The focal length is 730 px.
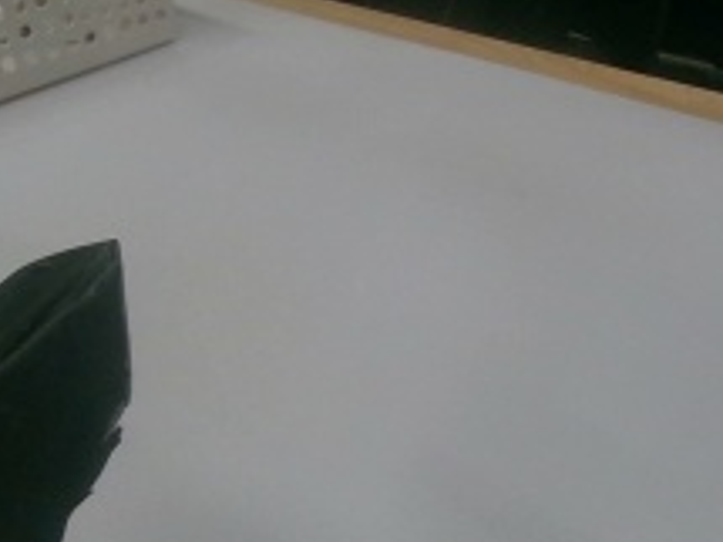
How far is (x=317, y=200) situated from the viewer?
13.99 inches

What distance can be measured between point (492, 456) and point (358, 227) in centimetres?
13.7

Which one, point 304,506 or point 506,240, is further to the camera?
point 506,240

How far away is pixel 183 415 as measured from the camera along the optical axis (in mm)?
248

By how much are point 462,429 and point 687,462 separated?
0.231ft

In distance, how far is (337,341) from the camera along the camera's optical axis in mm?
276

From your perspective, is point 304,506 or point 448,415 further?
point 448,415

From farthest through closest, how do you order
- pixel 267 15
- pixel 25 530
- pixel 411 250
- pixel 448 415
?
pixel 267 15 → pixel 411 250 → pixel 448 415 → pixel 25 530

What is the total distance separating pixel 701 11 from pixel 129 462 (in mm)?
1833

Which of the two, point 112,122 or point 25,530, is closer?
point 25,530

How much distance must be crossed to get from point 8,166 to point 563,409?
30.6cm

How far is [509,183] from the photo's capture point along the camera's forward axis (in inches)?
14.53

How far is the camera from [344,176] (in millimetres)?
375

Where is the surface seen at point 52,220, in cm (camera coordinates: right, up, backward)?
(-14.6, 2.4, -34.3)

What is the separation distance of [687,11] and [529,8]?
40.1 centimetres

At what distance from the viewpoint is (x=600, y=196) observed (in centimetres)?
35.9

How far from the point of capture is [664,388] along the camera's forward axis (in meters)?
0.256

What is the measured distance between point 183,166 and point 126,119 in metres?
0.072

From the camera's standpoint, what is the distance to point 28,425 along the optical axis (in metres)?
0.068

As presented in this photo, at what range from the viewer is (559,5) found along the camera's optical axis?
200.4cm

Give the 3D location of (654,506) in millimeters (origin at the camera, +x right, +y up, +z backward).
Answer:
(86, -69, -218)

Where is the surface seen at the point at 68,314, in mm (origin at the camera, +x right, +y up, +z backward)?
(-30, -4, -75)

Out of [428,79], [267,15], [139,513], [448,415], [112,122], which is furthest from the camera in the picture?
[267,15]
